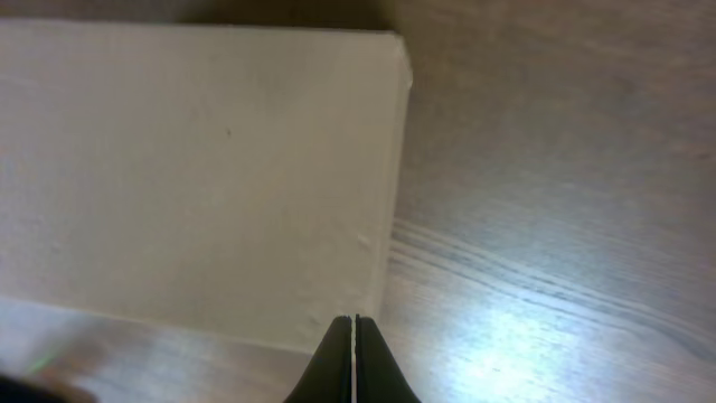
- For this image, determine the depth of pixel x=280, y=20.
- 24.4 cm
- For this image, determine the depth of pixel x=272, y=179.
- 15.2 cm
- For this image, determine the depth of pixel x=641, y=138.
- 22.9 cm
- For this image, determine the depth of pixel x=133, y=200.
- 16.2 cm
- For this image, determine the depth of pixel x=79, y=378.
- 39.9 cm
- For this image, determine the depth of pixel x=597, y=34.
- 21.5 cm
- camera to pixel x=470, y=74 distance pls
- 23.4 cm
